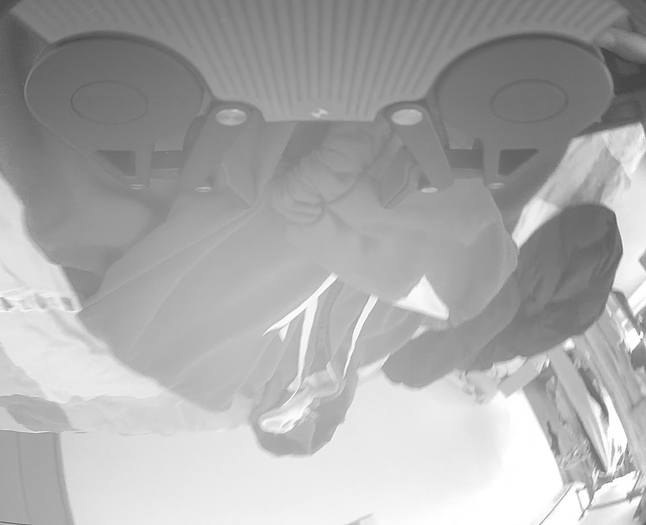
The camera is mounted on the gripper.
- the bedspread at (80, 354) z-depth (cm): 26.3
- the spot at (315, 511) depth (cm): 112.8
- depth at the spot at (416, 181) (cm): 9.6
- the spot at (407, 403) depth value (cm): 160.4
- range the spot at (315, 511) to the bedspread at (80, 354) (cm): 141.3
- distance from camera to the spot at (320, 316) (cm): 35.6
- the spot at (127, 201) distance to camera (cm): 13.1
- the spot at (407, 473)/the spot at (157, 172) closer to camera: spot at (157, 172)
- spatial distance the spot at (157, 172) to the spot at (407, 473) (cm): 176.3
